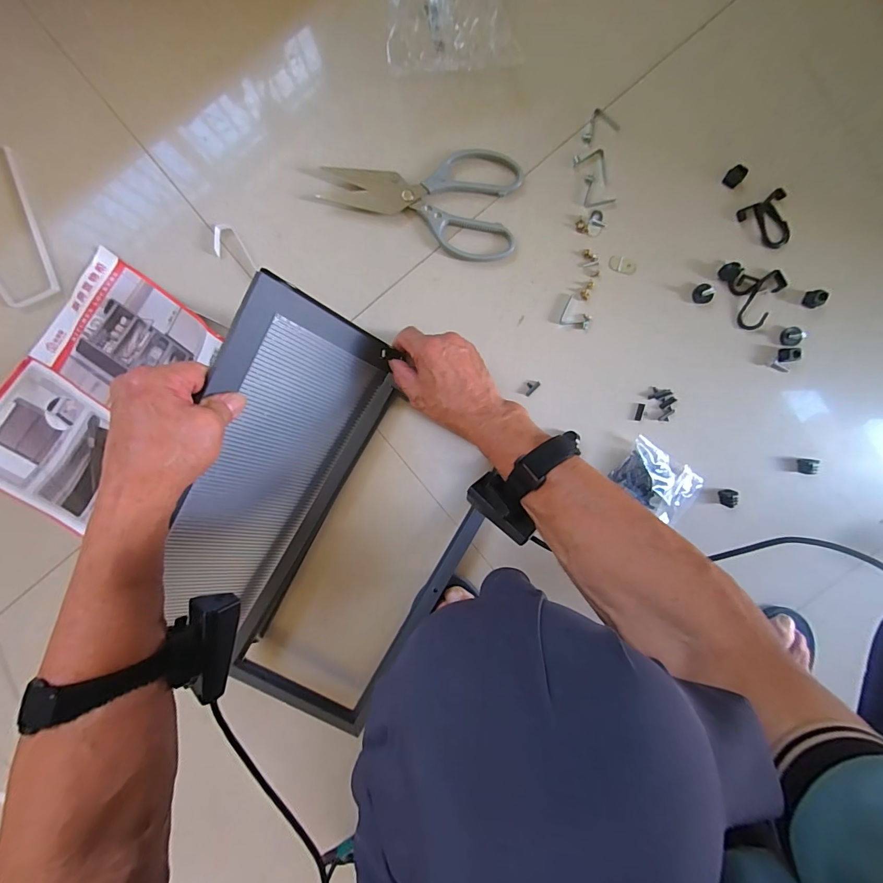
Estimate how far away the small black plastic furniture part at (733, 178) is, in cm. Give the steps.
Edges: (744, 165), (726, 187)
True span ≈ 3.0 cm
Span in pixels = √((744 - 726)² + (187 - 165)²) = 28 px
Focal length ≈ 410 px
Depth = focal length × true span / span in pixels = 410 × 3.0 / 28 = 43.9 cm
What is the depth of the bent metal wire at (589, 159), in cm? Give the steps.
Edges: (603, 149), (603, 184)
True span ≈ 3.7 cm
Span in pixels = 184 - 149 = 35 px
Depth = focal length × true span / span in pixels = 410 × 3.7 / 35 = 43.3 cm
